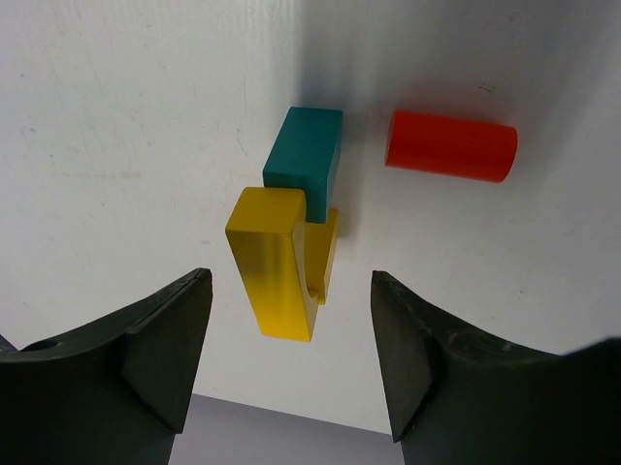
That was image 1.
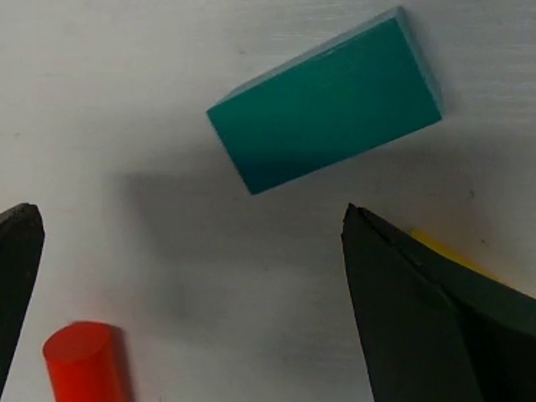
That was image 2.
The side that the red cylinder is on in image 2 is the left.
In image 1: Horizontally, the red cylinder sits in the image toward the right.
